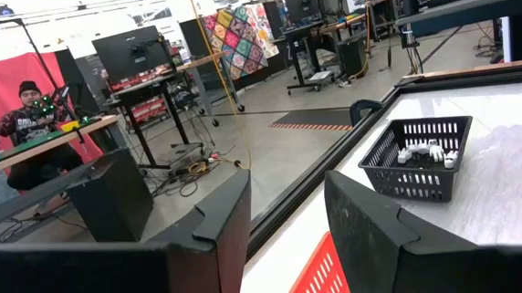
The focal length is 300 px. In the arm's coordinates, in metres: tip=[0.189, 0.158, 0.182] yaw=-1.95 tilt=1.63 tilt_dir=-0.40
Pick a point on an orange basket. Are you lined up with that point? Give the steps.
Orange basket: at (320, 278)
Going straight down, the gripper lands: below the picture
Error right in the picture ≈ -0.007 m
Error up in the picture ≈ 0.110 m
Picture right, in the arm's axes = (cos(yaw), sin(yaw)) = (cos(-1.95), sin(-1.95)) = (-0.370, -0.929)
Picture up, in the arm's axes = (-sin(yaw), cos(yaw)) = (0.929, -0.370)
Move = error right × picture right + error up × picture up = -0.007 × (-0.370, -0.929) + 0.110 × (0.929, -0.370) = (0.105, -0.034) m
Goal = tip + move = (0.189, 0.158) + (0.105, -0.034) = (0.294, 0.124) m
Length of the move = √(0.105² + (-0.034)²) = 0.110 m
Lined up (within 0.02 m)? 0.110 ≥ 0.02, so no
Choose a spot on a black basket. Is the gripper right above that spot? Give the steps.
Black basket: at (420, 180)
Going straight down, the gripper lands: below the picture
Error right in the picture ≈ 0.133 m
Error up in the picture ≈ 0.215 m
Picture right, in the arm's axes = (cos(yaw), sin(yaw)) = (cos(-1.95), sin(-1.95)) = (-0.370, -0.929)
Picture up, in the arm's axes = (-sin(yaw), cos(yaw)) = (0.929, -0.370)
Move = error right × picture right + error up × picture up = 0.133 × (-0.370, -0.929) + 0.215 × (0.929, -0.370) = (0.151, -0.203) m
Goal = tip + move = (0.189, 0.158) + (0.151, -0.203) = (0.340, -0.045) m
Length of the move = √(0.151² + (-0.203)²) = 0.253 m
Lined up (within 0.02 m)? 0.253 ≥ 0.02, so no
